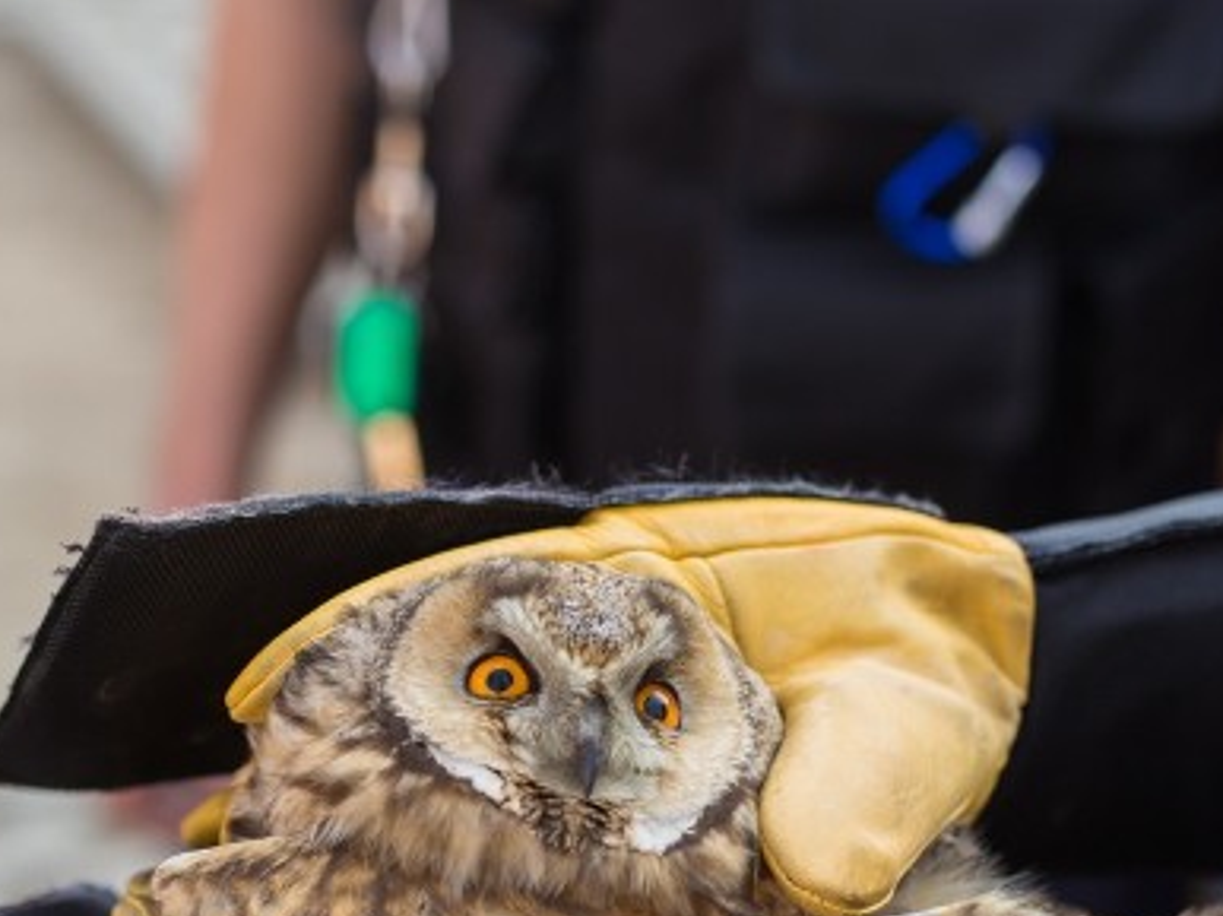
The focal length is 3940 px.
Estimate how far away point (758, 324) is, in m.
1.25
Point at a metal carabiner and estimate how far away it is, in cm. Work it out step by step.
Position in the image: (980, 201)
Edges: (888, 232), (1047, 144)
Apparent size = sqrt((1047 - 888)^2 + (232 - 144)^2) = 182 px
Physical size: about 5.8 cm
Depth = focal length * physical size / apparent size = 3940 * 5.8 / 182 = 125.6 cm
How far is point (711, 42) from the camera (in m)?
1.24
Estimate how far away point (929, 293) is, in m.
1.25
